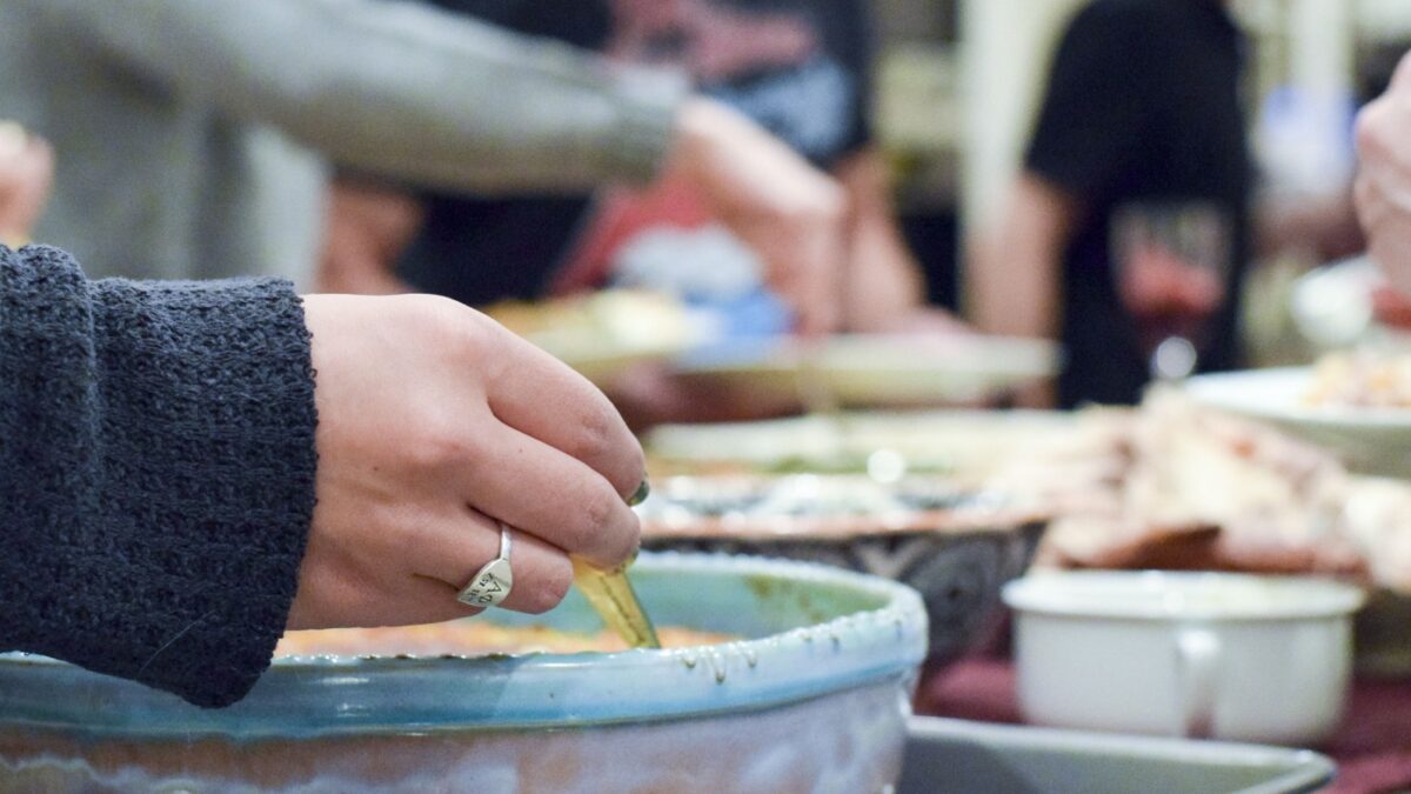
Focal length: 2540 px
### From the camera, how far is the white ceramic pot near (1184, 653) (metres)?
Somewhere near 1.06 metres.

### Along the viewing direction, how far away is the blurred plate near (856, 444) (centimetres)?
It's 163 centimetres away.

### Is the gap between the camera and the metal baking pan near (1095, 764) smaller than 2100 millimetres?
yes

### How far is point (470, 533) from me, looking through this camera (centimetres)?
Point (470, 533) sits about 83 centimetres away.

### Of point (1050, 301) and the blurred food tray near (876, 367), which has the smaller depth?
The blurred food tray near (876, 367) is closer to the camera.

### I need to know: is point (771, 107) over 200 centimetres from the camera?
yes

